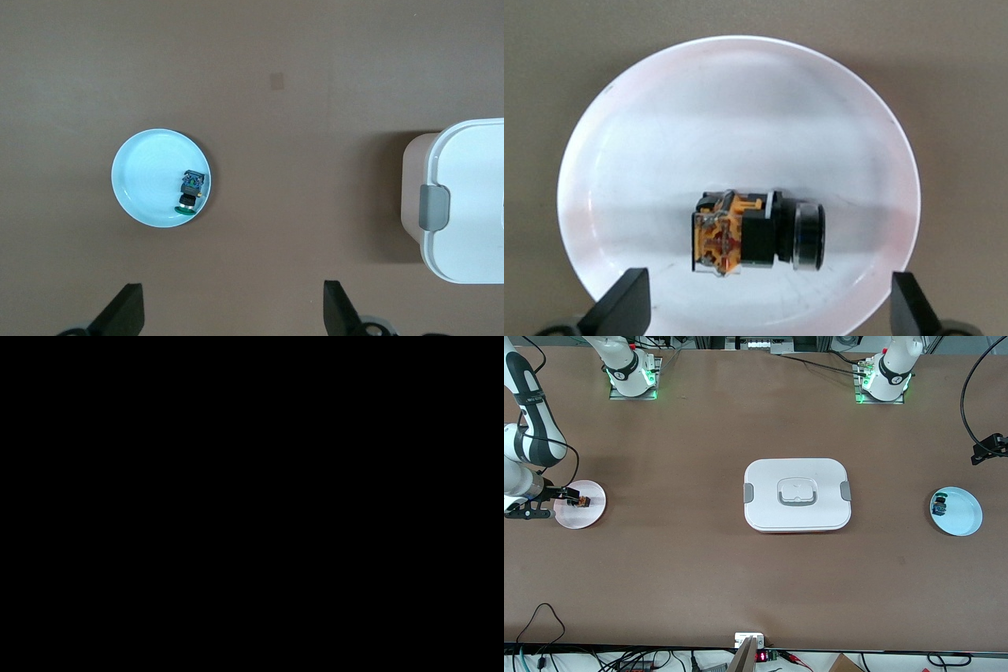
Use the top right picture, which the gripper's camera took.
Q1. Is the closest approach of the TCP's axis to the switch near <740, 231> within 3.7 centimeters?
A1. yes

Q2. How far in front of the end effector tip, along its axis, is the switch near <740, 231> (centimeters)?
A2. 4.0 centimeters

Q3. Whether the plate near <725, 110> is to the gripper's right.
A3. no

